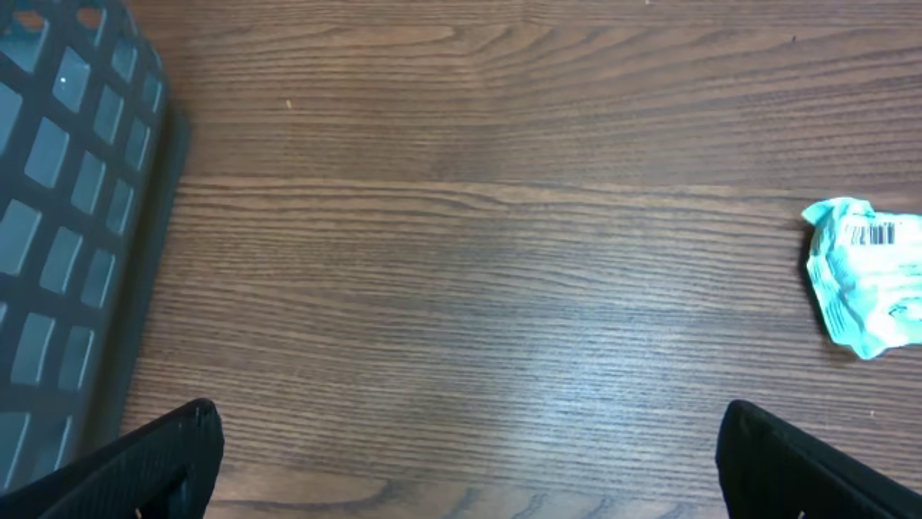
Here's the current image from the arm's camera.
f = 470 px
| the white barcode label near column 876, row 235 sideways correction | Right by 20.0 cm |
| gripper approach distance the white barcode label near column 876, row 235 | 13.6 cm |
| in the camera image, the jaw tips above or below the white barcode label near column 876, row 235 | Below |
